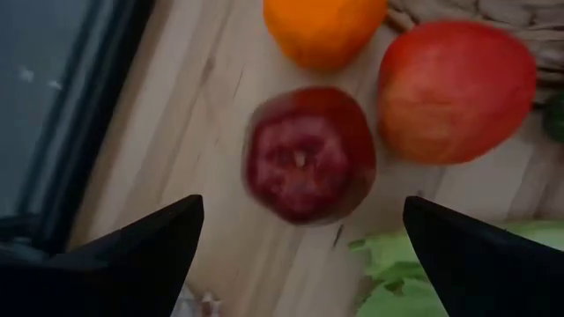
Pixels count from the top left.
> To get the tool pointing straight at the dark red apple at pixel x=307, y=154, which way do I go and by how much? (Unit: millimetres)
left 1, up 20
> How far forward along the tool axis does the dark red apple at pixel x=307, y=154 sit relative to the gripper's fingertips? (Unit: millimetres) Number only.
9
